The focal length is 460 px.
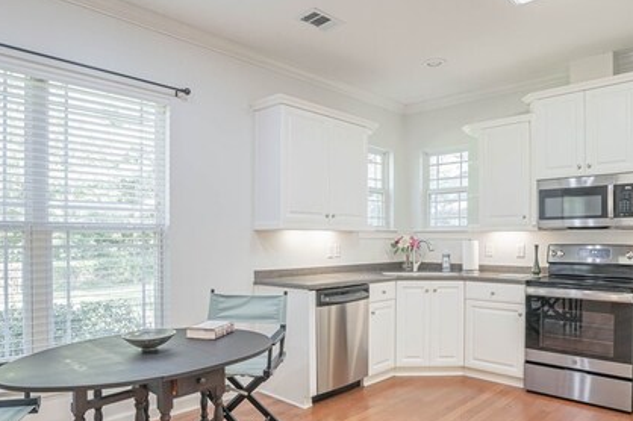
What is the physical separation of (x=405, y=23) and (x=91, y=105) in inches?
85.7

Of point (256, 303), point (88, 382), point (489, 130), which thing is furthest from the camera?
point (489, 130)

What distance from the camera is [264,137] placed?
3.76m

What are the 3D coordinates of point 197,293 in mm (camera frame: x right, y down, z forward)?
(-873, 613, 3350)

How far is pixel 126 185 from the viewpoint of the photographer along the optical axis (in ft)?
10.1

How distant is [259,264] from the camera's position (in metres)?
3.82

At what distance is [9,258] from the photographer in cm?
258

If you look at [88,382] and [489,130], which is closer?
[88,382]

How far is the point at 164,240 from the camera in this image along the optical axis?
10.6 feet

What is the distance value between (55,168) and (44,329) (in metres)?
0.95

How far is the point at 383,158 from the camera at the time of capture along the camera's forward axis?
5.27m

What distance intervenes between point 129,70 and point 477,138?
309 cm

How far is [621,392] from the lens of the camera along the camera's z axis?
3149mm

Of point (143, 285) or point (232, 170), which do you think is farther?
point (232, 170)

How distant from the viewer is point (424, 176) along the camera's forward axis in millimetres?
5263

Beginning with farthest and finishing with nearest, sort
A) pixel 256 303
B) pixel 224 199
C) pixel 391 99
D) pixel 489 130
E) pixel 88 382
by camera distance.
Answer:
pixel 391 99, pixel 489 130, pixel 224 199, pixel 256 303, pixel 88 382

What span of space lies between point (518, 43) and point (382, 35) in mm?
1079

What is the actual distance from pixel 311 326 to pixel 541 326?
184 centimetres

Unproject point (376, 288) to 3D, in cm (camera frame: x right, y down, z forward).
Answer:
(51, 67, 386)

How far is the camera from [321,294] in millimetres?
3406

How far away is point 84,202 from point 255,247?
136 centimetres

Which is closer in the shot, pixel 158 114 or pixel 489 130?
pixel 158 114

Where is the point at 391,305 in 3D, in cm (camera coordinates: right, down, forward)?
(66, 84, 400)
